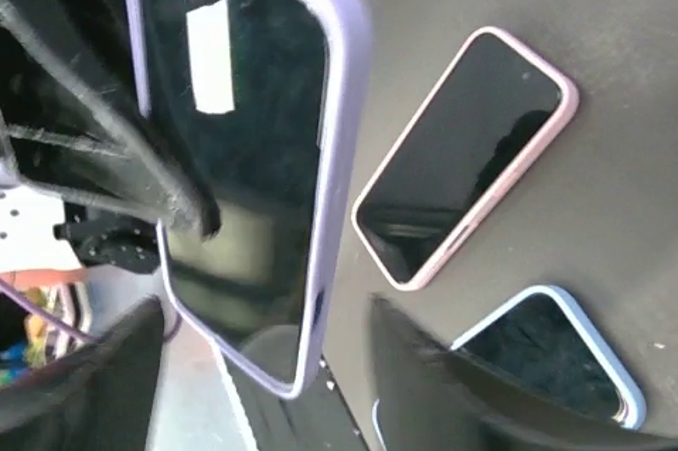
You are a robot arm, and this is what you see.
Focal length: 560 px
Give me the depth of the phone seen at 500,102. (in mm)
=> 293 mm
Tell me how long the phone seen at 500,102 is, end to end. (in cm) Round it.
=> 15 cm
